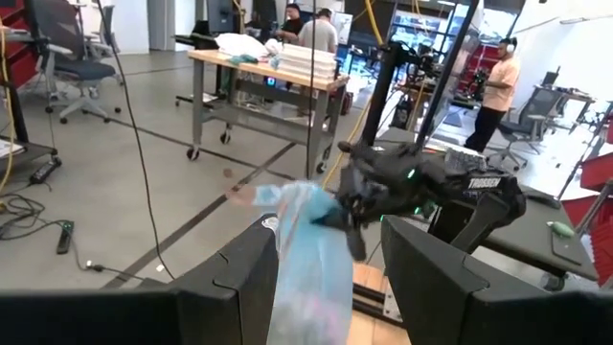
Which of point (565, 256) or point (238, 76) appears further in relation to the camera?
point (238, 76)

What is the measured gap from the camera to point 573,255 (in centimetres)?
91.7

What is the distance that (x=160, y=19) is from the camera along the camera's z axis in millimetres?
5747

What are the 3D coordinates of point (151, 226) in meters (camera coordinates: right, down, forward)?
(-1.085, 0.353, 2.131)

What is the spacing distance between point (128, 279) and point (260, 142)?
227.9 centimetres

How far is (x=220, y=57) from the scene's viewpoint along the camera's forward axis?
2671 millimetres

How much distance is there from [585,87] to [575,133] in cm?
60.7

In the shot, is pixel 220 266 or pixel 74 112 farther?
pixel 74 112

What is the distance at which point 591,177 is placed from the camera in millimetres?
2136

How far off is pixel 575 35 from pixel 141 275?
550.0 cm

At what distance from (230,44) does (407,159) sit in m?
2.788

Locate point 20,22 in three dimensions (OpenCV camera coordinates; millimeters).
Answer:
(-2583, -1369, 2760)

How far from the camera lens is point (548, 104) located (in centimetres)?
428.0

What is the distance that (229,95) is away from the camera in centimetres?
345.2

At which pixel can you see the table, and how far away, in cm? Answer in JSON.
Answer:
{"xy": [329, 88], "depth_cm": 231.8}

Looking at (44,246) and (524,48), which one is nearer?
(44,246)

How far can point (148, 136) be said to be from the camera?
3362 millimetres

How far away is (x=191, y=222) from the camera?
7.282 ft
